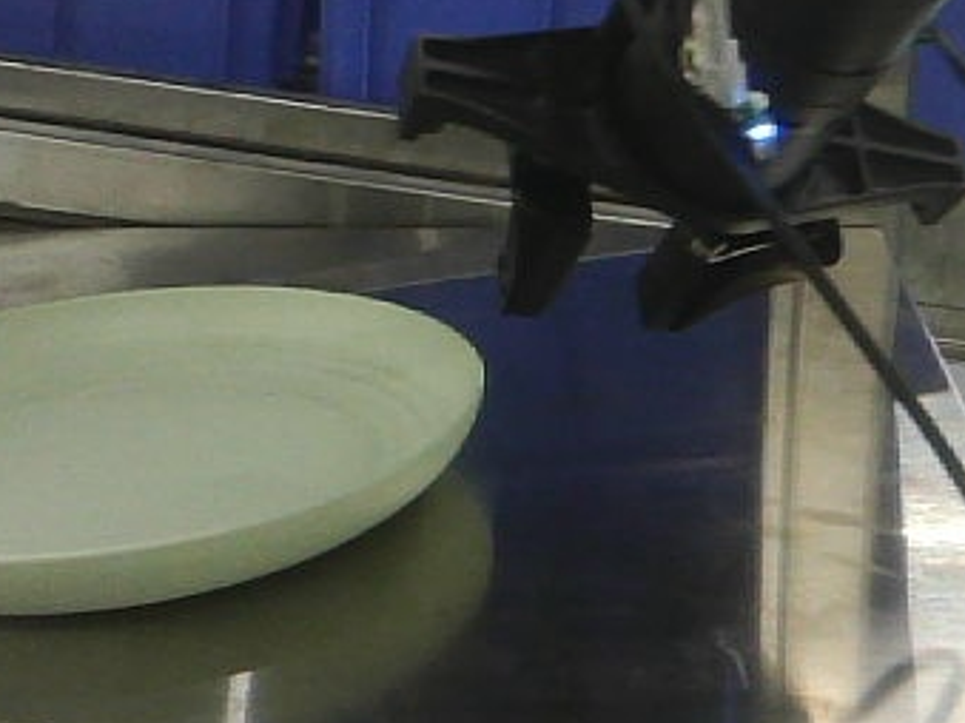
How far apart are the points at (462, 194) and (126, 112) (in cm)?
19.4
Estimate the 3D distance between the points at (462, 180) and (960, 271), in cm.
28.5
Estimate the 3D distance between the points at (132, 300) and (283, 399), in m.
0.083
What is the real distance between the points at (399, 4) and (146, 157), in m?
0.165
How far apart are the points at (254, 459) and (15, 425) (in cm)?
10.2
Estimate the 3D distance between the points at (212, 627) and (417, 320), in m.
0.166
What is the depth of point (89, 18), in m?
0.854
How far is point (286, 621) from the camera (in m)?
0.386
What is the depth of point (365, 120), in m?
0.783
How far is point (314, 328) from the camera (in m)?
0.533
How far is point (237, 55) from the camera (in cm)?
86.9
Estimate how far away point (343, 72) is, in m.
0.805
